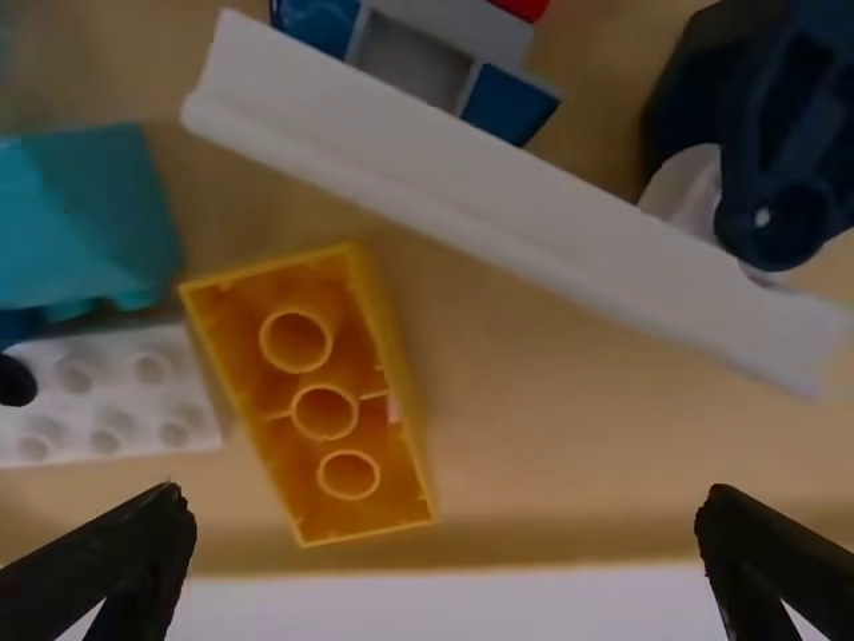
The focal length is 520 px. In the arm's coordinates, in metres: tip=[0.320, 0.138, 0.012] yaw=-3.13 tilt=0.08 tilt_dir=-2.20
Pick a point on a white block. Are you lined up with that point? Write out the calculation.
White block: at (114, 394)
Going straight down, the gripper lands at: (433, 409)
Gap right in the image ≈ -0.074 m
Gap up in the image ≈ 0.008 m
Image right, in the arm's axes = (cos(yaw), sin(yaw)) = (cos(-3.13), sin(-3.13)) = (-1.000, -0.012)
Image up, in the arm's axes = (-sin(yaw), cos(yaw)) = (0.012, -1.000)
Move = gap right × image right + gap up × image up = -0.074 × (-1.000, -0.012) + 0.008 × (0.012, -1.000) = (0.074, -0.007) m
New position = tip + move = (0.320, 0.138) + (0.074, -0.007) = (0.394, 0.131) m
Distance to move = √(0.074² + (-0.007)²) = 0.074 m
Lined up (within 0.02 m)? 0.074 ≥ 0.02, so no
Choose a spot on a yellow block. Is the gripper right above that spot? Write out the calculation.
Yellow block: at (318, 399)
Going straight down, the gripper lands at: (433, 409)
Gap right in the image ≈ -0.025 m
Gap up in the image ≈ 0.010 m
Image right, in the arm's axes = (cos(yaw), sin(yaw)) = (cos(-3.13), sin(-3.13)) = (-1.000, -0.012)
Image up, in the arm's axes = (-sin(yaw), cos(yaw)) = (0.012, -1.000)
Move = gap right × image right + gap up × image up = -0.025 × (-1.000, -0.012) + 0.010 × (0.012, -1.000) = (0.025, -0.010) m
New position = tip + move = (0.320, 0.138) + (0.025, -0.010) = (0.345, 0.128) m
Distance to move = √(0.025² + (-0.010)²) = 0.027 m
Lined up (within 0.02 m)? 0.027 ≥ 0.02, so no
